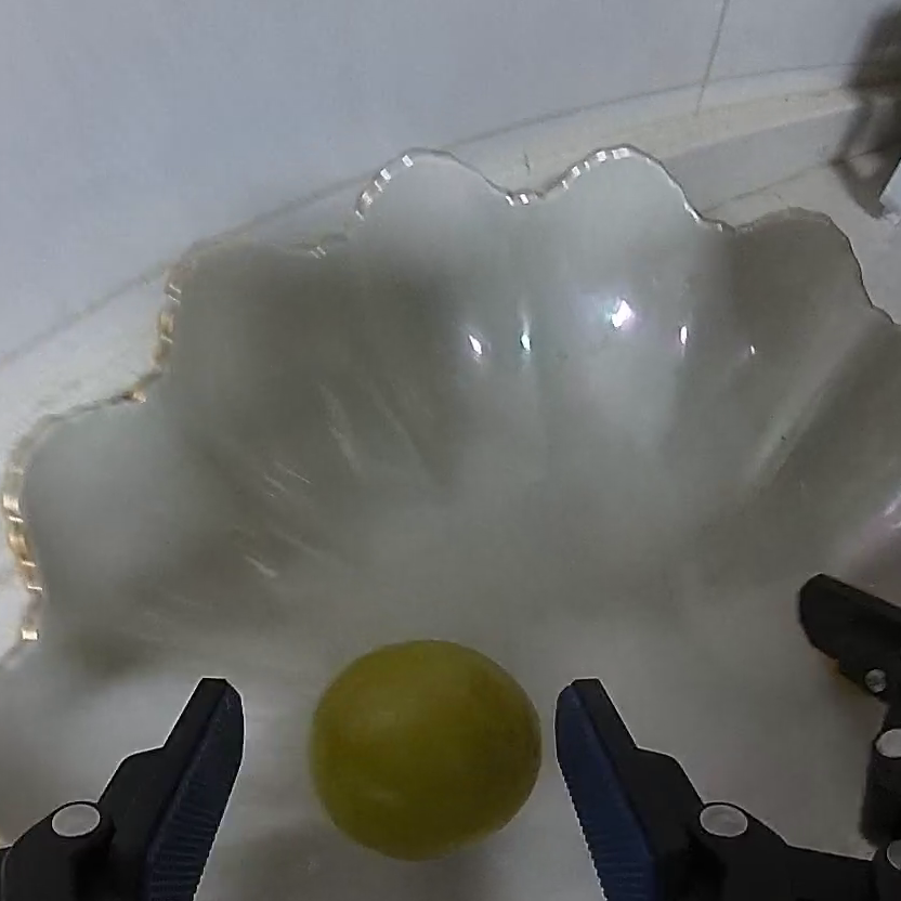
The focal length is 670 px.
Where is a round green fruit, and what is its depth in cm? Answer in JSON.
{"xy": [423, 762], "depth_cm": 11.7}
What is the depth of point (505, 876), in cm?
15.0
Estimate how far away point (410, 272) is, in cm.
17.0
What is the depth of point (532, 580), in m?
0.182
